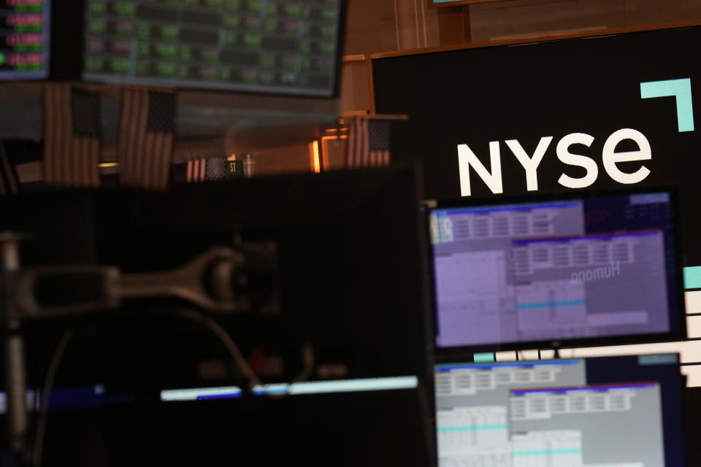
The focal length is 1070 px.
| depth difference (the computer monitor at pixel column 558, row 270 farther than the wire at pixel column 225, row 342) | 0.41 meters. |
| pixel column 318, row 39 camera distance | 2.55 meters. |
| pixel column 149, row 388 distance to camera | 1.93 meters. |
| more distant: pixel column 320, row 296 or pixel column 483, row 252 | Pixel column 483, row 252. |
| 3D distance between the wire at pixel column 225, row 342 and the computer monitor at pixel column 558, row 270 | 0.78 meters. |
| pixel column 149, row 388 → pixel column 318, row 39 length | 1.01 meters. |
